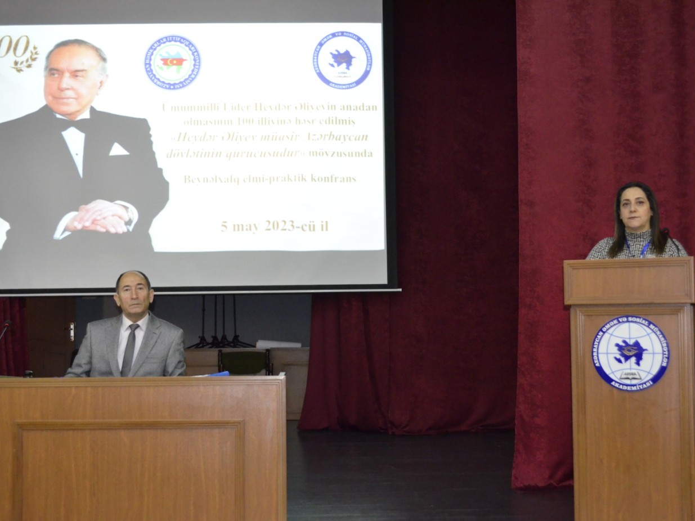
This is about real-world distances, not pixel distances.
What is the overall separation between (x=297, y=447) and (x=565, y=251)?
2201 mm

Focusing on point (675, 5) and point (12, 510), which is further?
point (675, 5)

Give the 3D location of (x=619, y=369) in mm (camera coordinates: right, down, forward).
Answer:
(897, 359, 2511)

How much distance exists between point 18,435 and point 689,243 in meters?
3.41

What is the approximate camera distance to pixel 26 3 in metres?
4.92

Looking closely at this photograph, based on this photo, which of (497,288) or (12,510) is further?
(497,288)

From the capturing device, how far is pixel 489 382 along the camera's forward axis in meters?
5.73

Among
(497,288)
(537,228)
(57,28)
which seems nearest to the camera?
(537,228)

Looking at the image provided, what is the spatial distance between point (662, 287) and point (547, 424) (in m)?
1.75

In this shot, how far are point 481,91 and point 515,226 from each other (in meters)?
1.07

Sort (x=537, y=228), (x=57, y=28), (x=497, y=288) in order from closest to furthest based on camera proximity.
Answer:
(x=537, y=228) → (x=57, y=28) → (x=497, y=288)

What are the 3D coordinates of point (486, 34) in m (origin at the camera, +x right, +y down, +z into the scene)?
(1.07, -1.74, 5.83)

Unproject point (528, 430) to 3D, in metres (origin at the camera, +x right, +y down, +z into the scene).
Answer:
(0.97, 0.91, 4.08)

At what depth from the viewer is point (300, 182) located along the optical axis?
4908mm

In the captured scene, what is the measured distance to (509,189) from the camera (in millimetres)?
5802

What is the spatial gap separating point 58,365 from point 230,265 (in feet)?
10.9

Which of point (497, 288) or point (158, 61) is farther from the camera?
point (497, 288)

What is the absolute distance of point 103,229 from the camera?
15.9 feet

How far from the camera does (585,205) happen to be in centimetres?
414

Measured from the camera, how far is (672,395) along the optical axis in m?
2.46

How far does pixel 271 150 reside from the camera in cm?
491

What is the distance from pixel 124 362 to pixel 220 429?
1243 millimetres

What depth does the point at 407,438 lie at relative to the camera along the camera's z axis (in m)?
5.43
